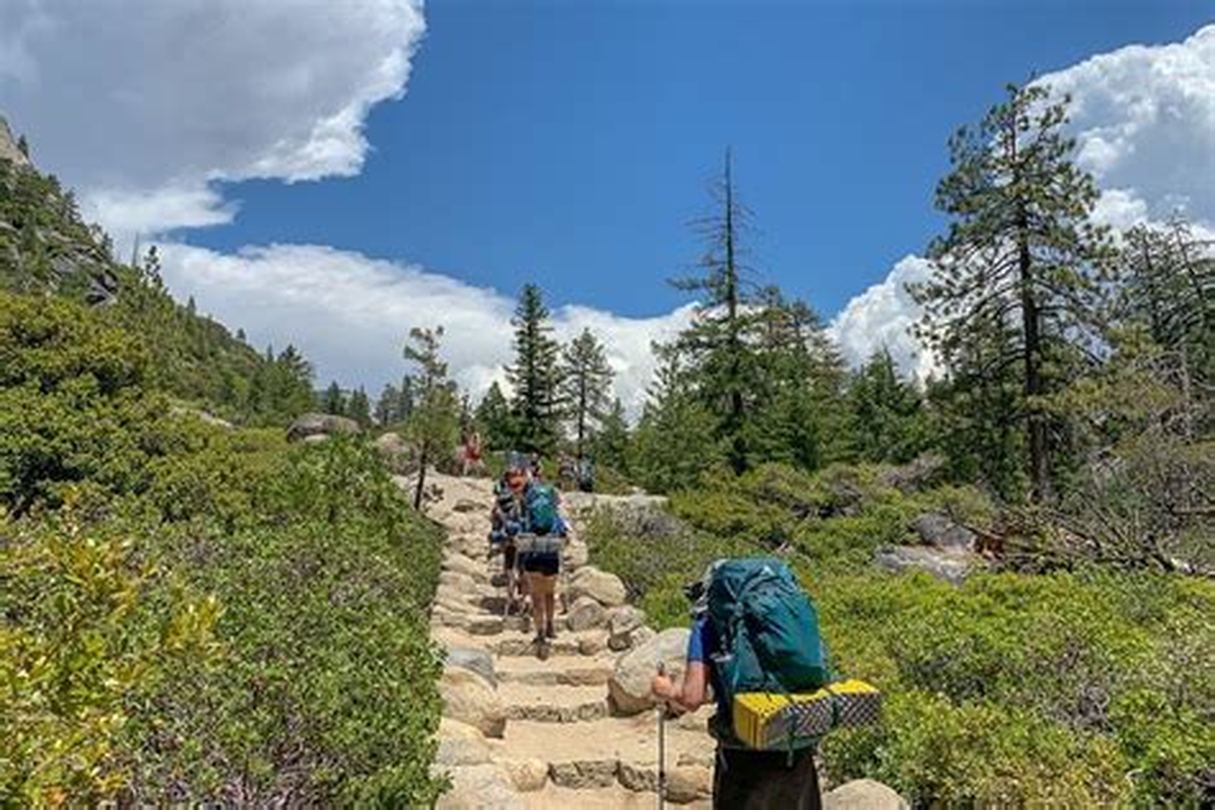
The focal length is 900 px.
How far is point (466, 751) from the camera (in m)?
5.430
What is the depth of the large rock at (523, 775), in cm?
626.6
